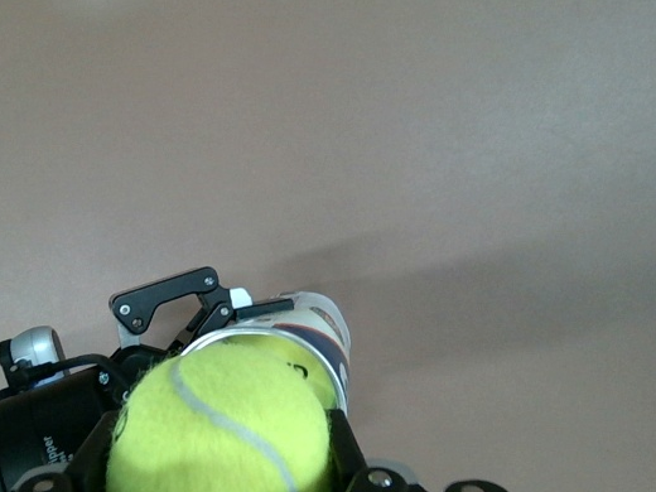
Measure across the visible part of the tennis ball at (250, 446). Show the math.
Physical span: about 5.7 cm
Edge pixels: (111, 446), (329, 446)
Apparent span = 329 - 111 = 218 px
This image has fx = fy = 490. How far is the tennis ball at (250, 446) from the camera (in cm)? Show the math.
Distance from the camera = focal length * physical span / apparent span = 490 * 5.7 / 218 = 12.8 cm
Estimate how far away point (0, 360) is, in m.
0.259
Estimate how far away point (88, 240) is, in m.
0.431
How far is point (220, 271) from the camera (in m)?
0.409
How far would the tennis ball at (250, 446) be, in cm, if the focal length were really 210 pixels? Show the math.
Distance from the camera = focal length * physical span / apparent span = 210 * 5.7 / 218 = 5.5 cm
